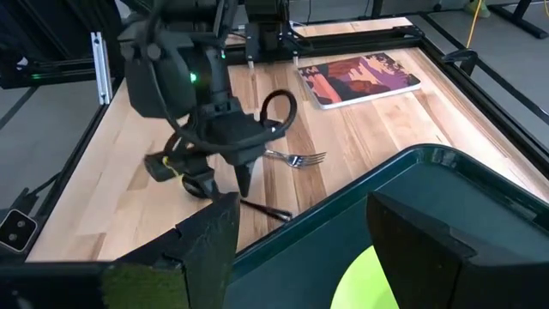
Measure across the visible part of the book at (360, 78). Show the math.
Physical size ≈ 22.3 cm
Endpoints: (309, 89), (406, 70)
Apparent size = √((406 − 309)² + (89 − 70)²) = 99 px
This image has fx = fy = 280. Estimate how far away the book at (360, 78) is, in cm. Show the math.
Distance = focal length × physical size / apparent size = 280 × 22.3 / 99 = 63.1 cm
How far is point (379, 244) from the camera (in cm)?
9.5
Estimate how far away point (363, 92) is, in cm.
56.4
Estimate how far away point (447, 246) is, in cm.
6.5
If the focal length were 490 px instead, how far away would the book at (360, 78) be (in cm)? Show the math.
Distance = focal length × physical size / apparent size = 490 × 22.3 / 99 = 110.4 cm
